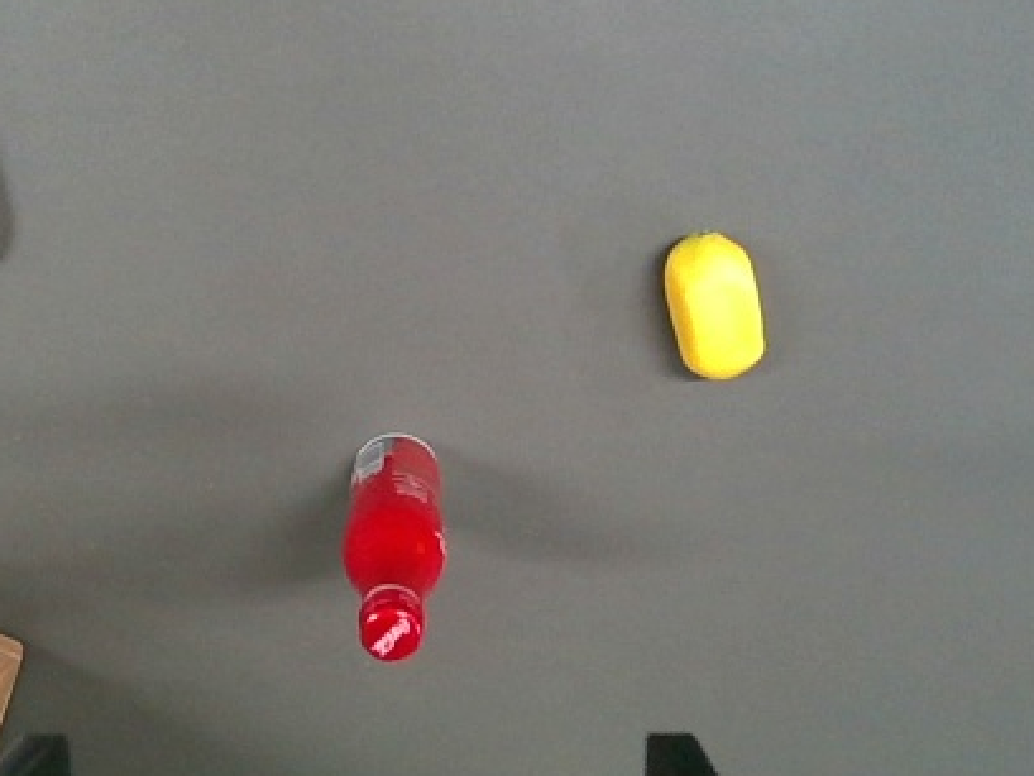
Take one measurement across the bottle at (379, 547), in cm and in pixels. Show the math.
Actual span ≈ 5.1 cm
Endpoints: (342, 547), (446, 547)
Span in pixels = 446 − 342 = 104 px
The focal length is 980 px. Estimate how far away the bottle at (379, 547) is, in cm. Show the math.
Distance = focal length × actual span / span in pixels = 980 × 5.1 / 104 = 48.1 cm
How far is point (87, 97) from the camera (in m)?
0.523
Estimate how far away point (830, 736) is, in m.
0.653
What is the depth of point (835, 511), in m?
0.601
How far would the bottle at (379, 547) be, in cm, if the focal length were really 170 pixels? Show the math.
Distance = focal length × actual span / span in pixels = 170 × 5.1 / 104 = 8.3 cm
